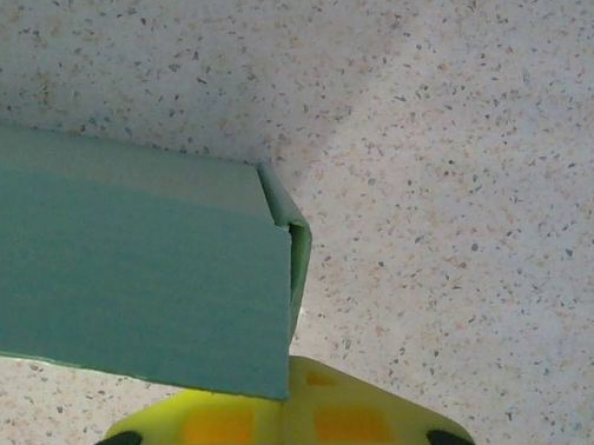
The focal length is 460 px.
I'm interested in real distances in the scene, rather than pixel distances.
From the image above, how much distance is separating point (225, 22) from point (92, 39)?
0.176 feet

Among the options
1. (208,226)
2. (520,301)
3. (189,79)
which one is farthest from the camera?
(520,301)

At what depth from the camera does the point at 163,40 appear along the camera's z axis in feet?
0.596

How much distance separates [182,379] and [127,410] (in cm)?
17.5

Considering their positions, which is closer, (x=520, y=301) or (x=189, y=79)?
(x=189, y=79)

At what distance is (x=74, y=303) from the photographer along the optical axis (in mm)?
78

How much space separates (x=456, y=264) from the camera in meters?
0.227

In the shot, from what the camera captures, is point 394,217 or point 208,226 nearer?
point 208,226

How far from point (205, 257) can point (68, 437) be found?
188 mm

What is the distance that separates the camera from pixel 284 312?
85 millimetres

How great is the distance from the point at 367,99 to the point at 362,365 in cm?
13.0

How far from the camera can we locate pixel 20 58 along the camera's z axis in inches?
6.91

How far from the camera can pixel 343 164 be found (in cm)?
20.6

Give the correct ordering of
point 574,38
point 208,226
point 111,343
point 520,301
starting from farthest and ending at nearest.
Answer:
point 520,301, point 574,38, point 208,226, point 111,343

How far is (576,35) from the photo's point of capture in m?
0.207

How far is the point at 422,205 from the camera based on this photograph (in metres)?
0.217

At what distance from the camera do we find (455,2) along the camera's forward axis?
0.196 metres

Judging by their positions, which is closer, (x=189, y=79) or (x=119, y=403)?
(x=189, y=79)

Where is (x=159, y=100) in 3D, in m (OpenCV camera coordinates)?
(-0.057, -0.051, 0.188)

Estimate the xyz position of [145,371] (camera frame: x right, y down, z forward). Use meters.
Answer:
(-0.024, 0.024, 0.073)

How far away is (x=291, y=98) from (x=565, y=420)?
0.231m

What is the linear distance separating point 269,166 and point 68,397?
0.146 m

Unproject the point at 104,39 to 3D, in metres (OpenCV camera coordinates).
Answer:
(-0.077, -0.073, 0.178)
